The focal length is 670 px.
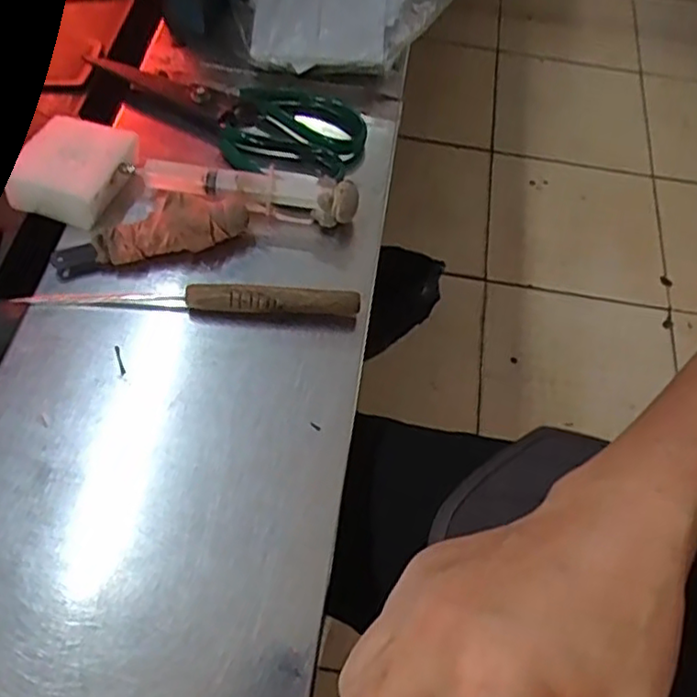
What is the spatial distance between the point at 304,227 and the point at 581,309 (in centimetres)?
118.1

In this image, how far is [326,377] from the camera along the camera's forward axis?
387mm

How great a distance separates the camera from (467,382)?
136.5 centimetres

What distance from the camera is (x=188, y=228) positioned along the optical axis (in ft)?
1.332

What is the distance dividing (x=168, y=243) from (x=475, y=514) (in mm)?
242

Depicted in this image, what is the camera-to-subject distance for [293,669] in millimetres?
303

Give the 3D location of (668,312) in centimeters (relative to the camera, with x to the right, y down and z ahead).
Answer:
(71.0, -8.0, 149.4)

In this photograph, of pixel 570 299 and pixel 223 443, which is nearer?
pixel 223 443

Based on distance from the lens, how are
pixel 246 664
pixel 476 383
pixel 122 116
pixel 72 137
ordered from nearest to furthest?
pixel 246 664 < pixel 72 137 < pixel 122 116 < pixel 476 383

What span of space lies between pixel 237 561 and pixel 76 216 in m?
0.240

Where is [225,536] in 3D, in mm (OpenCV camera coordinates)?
(-61, 93, 333)

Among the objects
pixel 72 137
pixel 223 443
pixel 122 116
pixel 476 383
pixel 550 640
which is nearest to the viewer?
pixel 550 640

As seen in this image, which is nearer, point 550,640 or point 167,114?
point 550,640

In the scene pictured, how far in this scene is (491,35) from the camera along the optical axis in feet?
7.375

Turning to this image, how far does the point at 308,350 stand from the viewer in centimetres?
39.6

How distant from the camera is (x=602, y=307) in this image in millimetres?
1490

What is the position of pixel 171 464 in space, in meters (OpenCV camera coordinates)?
(-0.092, 0.060, 0.350)

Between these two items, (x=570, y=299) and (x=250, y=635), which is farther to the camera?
(x=570, y=299)

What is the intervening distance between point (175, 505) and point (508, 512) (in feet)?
0.538

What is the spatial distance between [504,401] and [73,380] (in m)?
1.101

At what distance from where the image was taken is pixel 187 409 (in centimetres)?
36.4

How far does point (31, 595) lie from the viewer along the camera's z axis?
0.312m

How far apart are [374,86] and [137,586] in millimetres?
401
